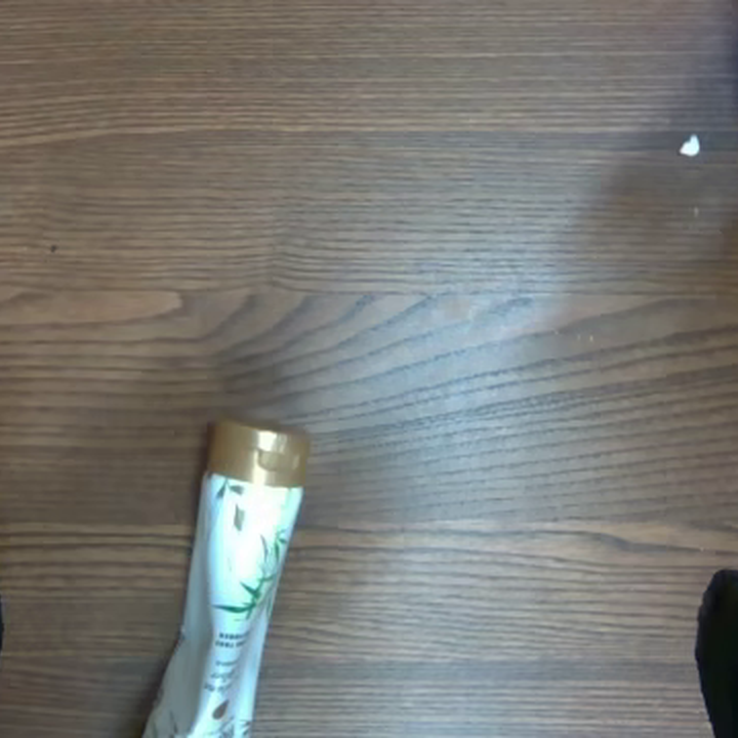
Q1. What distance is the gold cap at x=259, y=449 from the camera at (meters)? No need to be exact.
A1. I'd say 0.30 m.

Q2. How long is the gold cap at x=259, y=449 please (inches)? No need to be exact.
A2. I'd guess 2 in.

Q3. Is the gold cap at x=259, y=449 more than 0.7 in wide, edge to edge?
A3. yes

